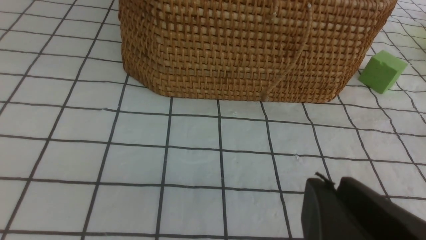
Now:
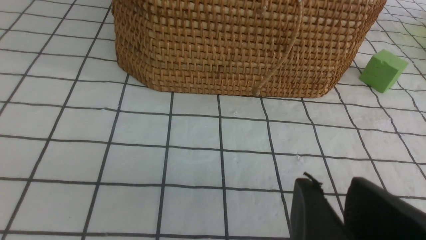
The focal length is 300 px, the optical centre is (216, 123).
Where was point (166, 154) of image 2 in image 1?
[166, 154]
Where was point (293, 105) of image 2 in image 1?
[293, 105]
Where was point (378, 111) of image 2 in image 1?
[377, 112]
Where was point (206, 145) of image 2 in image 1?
[206, 145]
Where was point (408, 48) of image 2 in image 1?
[407, 49]
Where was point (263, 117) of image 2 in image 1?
[263, 118]
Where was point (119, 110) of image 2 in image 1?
[119, 110]
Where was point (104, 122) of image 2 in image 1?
[104, 122]
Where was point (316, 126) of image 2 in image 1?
[315, 126]
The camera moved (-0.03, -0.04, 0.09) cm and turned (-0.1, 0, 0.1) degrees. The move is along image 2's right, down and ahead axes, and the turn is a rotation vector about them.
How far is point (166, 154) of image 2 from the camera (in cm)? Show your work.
Match in image 1: (166, 154)
Lens distortion: small
Corrected for the turn = (166, 154) rotated by (0.1, 0, -0.1) degrees = (166, 154)
Parallax in x = 166 - 166 = 0 px, too small to triangulate
Estimated depth ~ 26.1 cm
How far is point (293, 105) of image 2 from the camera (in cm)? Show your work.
Match in image 1: (293, 105)
Lens distortion: small
Corrected for the turn = (293, 105) rotated by (0.1, 0, -0.1) degrees = (293, 104)
Parallax in y = 104 - 105 = -1 px, too small to triangulate
Estimated depth ~ 33.4 cm
